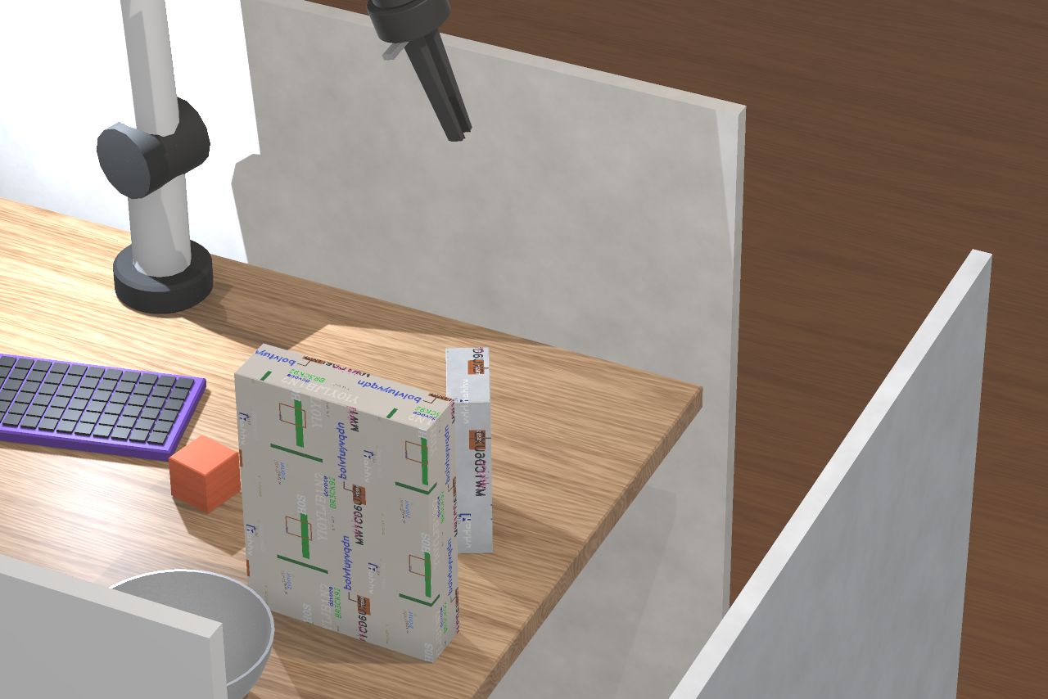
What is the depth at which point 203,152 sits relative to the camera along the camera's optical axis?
3.761 metres

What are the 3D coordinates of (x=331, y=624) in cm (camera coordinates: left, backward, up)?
(18.0, -338.8, -25.8)

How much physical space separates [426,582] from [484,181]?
1.973 ft

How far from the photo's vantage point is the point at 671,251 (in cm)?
369.6

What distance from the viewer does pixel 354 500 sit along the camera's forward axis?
10.778 ft

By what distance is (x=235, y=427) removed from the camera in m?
3.654

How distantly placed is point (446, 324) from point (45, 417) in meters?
0.440

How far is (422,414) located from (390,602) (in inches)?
8.46

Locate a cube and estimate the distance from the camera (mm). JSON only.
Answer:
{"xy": [205, 474], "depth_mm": 3511}

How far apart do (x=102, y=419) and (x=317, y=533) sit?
0.399 meters

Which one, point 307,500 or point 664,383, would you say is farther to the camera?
point 664,383

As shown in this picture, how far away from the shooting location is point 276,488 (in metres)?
3.324

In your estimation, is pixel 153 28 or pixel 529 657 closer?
pixel 153 28

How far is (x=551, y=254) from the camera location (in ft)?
12.366

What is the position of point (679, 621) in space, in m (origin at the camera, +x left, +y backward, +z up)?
(-0.171, -3.969, -0.299)

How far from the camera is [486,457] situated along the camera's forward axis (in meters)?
3.418

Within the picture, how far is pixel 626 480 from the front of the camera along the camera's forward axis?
3.578 m

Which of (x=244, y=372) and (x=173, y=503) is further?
(x=173, y=503)
